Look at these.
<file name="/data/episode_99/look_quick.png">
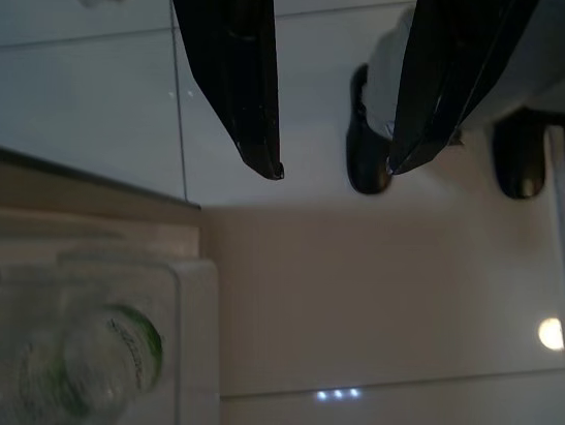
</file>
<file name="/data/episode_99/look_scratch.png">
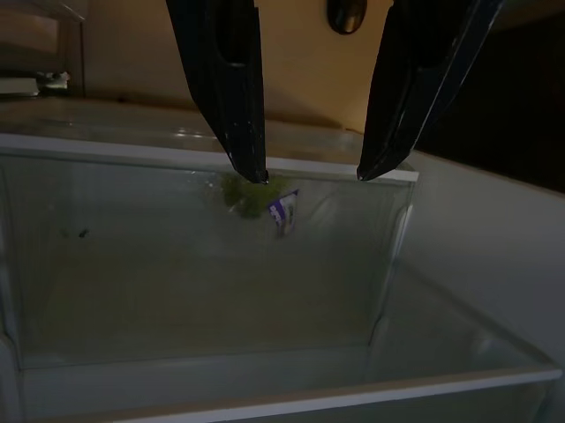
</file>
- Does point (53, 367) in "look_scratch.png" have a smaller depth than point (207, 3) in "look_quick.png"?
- Nope.
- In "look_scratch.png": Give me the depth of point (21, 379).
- 15 inches.
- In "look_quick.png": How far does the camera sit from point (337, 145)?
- 25 inches.
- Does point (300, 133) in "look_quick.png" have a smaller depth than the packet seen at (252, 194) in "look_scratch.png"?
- Nope.
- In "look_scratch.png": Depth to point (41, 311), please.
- 15 inches.
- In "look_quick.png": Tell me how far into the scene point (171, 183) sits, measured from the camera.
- 25 inches.
